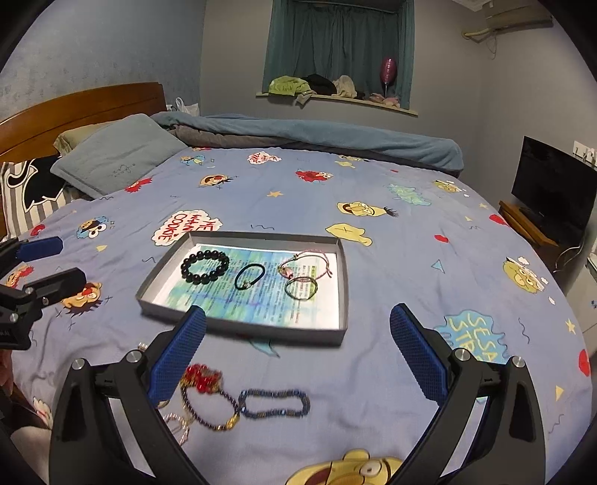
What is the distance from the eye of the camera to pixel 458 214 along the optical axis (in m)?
0.58

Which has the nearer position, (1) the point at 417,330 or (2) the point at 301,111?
(1) the point at 417,330

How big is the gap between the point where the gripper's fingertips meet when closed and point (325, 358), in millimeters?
151

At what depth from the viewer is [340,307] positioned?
302 millimetres

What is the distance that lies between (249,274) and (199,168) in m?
0.66

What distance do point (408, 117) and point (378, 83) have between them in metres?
0.76

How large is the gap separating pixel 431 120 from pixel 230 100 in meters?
2.08

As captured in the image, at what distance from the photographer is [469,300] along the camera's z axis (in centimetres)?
30.2

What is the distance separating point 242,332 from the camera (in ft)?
0.85

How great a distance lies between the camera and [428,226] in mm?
507

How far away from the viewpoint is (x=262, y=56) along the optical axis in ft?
5.54

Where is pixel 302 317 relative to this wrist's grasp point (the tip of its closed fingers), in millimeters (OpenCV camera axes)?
(7, 61, 165)

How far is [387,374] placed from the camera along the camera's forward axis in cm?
21.7

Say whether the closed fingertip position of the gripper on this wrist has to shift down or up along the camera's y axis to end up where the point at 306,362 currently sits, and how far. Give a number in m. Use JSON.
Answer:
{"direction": "down", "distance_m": 0.098}

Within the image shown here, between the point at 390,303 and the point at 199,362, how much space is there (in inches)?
10.77

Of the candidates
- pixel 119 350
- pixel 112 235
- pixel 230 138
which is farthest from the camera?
pixel 230 138

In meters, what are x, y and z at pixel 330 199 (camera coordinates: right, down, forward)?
(0.097, -0.126, 0.622)

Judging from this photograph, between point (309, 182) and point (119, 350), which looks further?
point (309, 182)

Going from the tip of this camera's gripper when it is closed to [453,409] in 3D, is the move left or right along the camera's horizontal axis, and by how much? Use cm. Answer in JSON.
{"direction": "right", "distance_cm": 4.3}

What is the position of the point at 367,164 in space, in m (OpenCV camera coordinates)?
(0.328, -0.363, 0.966)

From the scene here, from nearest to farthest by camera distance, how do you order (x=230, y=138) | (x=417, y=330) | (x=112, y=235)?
(x=417, y=330) → (x=112, y=235) → (x=230, y=138)

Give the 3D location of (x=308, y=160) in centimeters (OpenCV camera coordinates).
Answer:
(5.4, -36.8, 95.8)

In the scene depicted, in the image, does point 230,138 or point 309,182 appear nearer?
point 309,182

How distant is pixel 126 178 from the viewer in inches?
26.57

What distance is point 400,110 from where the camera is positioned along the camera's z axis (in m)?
1.79

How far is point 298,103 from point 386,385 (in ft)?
7.67

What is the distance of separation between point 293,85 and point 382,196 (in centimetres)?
182.6
